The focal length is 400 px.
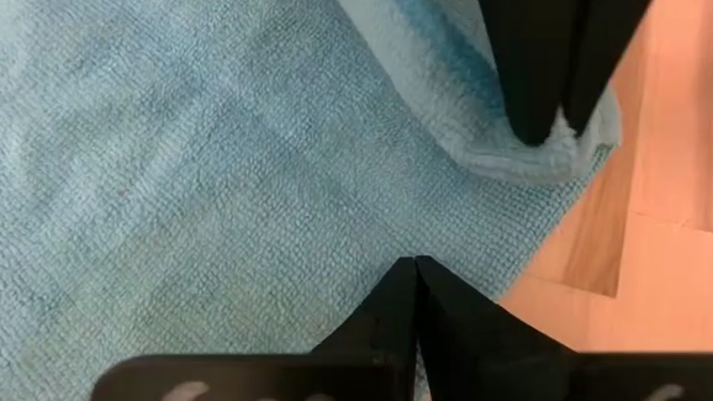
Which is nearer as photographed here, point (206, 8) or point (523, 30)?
point (523, 30)

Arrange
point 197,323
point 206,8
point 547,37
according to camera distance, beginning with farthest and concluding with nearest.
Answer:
point 206,8, point 197,323, point 547,37

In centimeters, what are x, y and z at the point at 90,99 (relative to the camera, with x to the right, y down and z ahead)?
(-8.4, -3.2, 13.0)

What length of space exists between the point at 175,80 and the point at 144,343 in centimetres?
7.9

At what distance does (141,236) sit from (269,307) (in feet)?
0.141

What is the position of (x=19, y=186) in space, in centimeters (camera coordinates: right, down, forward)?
(-10.3, -0.4, 12.6)

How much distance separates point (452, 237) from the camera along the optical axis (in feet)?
0.368

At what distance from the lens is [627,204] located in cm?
11.4

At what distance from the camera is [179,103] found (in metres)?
0.127

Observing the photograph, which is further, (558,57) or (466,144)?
(466,144)

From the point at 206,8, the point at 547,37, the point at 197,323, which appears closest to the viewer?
the point at 547,37

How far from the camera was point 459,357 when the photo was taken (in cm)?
6.5

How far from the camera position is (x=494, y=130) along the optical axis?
110 millimetres

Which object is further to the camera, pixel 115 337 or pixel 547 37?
pixel 115 337

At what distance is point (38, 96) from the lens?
0.133m

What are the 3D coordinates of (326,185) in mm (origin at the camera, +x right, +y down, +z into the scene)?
(-9, -4, 117)

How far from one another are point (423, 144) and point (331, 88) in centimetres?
3.4

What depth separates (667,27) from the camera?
0.420ft

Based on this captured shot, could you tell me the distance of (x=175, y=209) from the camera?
11.8cm

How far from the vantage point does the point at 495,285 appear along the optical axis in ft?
0.356
